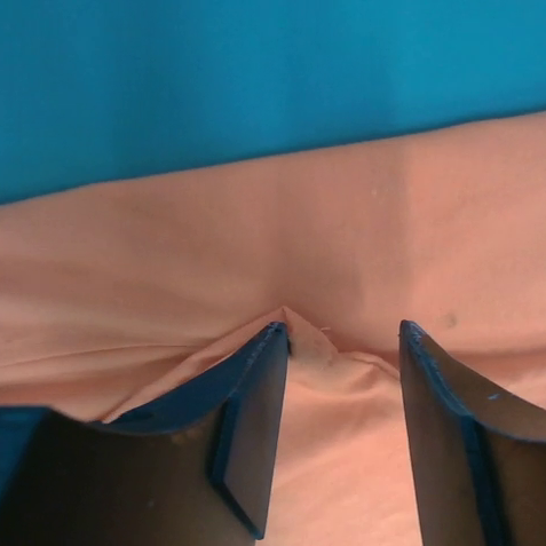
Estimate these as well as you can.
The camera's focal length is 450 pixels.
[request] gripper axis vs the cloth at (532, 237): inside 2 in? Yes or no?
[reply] no
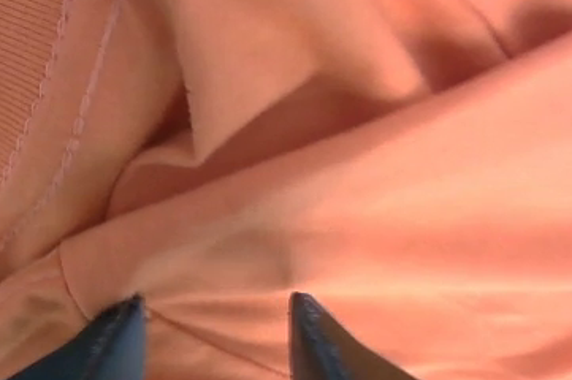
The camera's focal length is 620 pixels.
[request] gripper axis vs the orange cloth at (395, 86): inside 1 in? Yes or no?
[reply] no
